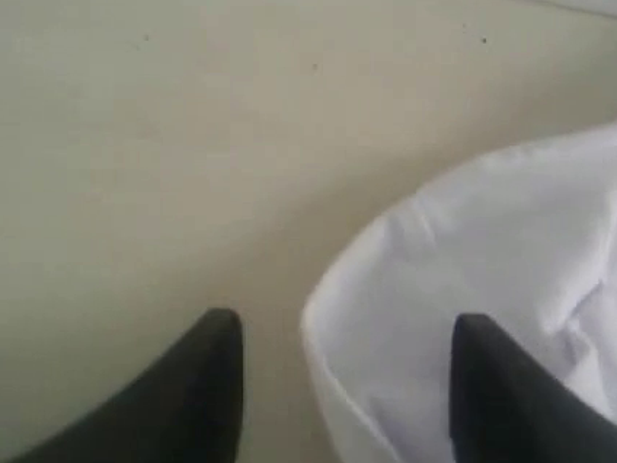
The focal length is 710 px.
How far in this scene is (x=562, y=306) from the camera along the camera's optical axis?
0.607 feet

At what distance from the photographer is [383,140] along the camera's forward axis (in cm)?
19.0

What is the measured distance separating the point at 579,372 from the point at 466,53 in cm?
9.4

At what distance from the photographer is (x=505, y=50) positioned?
21.0cm

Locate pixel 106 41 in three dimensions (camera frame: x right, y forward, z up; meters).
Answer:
(-0.047, 0.172, 0.045)

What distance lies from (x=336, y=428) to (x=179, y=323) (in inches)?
1.70

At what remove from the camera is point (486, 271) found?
7.34 inches

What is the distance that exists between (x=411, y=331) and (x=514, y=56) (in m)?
0.092

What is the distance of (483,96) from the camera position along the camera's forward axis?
204mm

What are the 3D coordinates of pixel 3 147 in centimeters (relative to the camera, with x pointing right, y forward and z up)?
(-6.5, 15.9, 1.8)

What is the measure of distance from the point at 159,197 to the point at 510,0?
0.412ft

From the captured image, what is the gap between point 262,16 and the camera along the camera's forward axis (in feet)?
0.612

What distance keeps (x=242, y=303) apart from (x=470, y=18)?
11.1 cm

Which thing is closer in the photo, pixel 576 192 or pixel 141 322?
pixel 141 322

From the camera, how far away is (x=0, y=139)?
159 mm

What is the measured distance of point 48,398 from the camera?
0.151 metres

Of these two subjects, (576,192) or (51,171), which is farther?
(576,192)

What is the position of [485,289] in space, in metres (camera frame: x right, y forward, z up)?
(0.046, 0.185, -0.015)

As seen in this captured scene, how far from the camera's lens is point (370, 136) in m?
0.189

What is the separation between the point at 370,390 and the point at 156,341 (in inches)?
1.98
